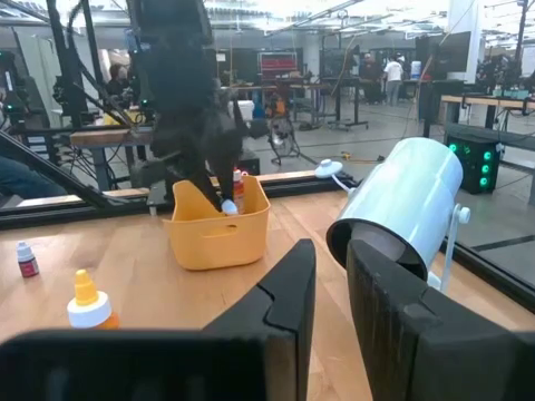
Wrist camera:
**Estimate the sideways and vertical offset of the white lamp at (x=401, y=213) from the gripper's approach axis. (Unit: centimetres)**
Right 8.4 cm and down 7.6 cm.

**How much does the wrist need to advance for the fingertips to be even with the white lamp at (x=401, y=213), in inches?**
About 8.5 in.

